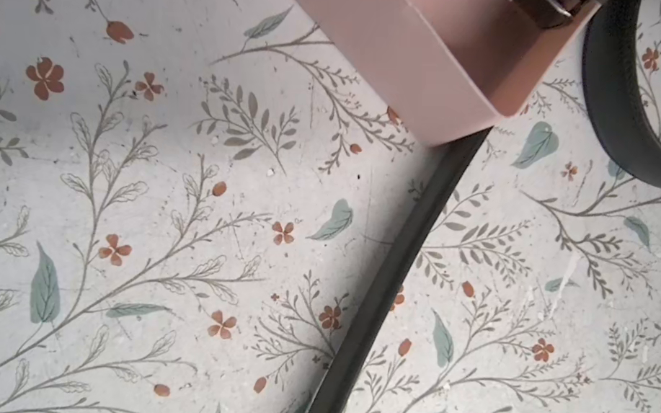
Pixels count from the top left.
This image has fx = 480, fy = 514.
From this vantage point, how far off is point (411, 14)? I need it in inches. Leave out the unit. 8.0
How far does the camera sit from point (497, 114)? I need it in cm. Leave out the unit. 21.3
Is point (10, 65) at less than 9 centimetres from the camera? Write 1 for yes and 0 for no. 0
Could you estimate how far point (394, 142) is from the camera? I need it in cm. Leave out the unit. 27.3
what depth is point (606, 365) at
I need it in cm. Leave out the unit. 30.4
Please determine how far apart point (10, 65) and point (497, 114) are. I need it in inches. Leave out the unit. 8.5
